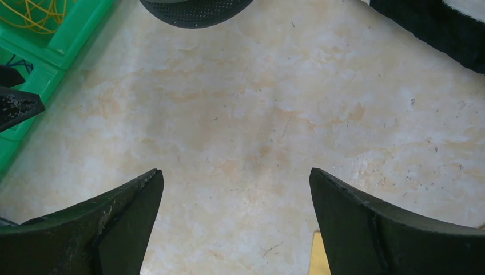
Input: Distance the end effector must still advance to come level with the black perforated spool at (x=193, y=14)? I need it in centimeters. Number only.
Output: 23.5
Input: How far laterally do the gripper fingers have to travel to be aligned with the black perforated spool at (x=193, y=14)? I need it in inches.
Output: left: 2.2
